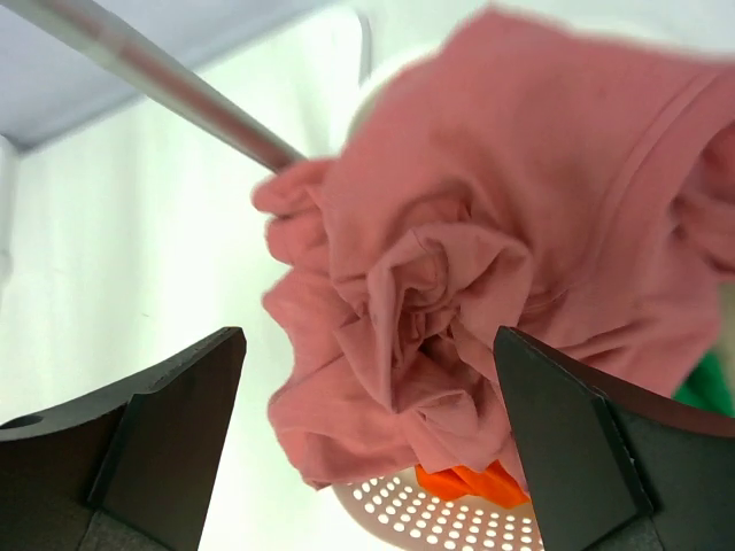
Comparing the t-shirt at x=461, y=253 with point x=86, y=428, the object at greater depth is the t-shirt at x=461, y=253.
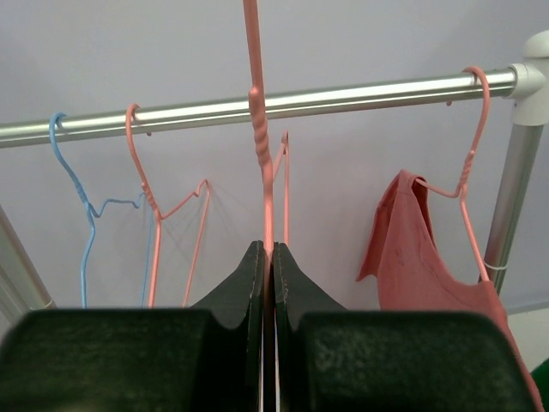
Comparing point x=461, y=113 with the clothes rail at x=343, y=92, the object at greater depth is point x=461, y=113.
